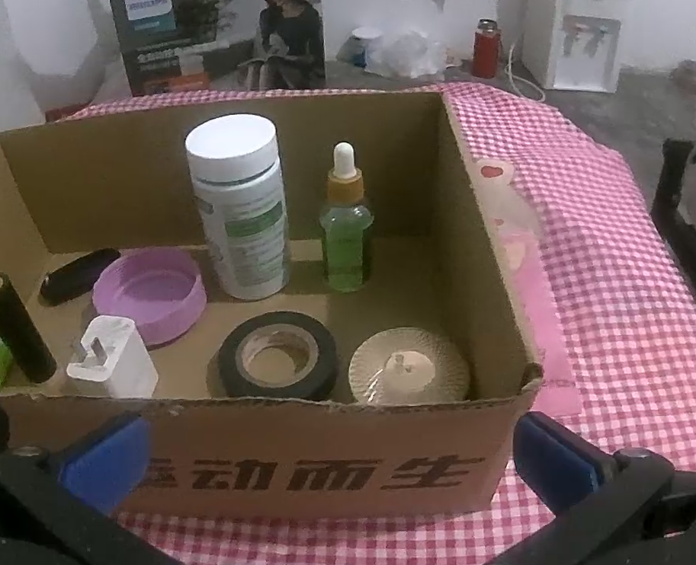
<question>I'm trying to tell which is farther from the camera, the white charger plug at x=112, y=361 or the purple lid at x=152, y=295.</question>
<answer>purple lid</answer>
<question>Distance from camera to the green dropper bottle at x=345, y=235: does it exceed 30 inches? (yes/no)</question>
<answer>No.</answer>
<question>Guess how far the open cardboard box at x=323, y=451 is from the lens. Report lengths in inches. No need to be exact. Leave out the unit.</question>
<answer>8</answer>
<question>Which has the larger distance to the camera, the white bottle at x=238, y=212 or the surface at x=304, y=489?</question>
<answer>white bottle at x=238, y=212</answer>
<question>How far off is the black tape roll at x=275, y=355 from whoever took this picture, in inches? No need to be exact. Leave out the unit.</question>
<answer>13</answer>
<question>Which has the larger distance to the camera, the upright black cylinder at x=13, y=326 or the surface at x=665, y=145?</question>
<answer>surface at x=665, y=145</answer>
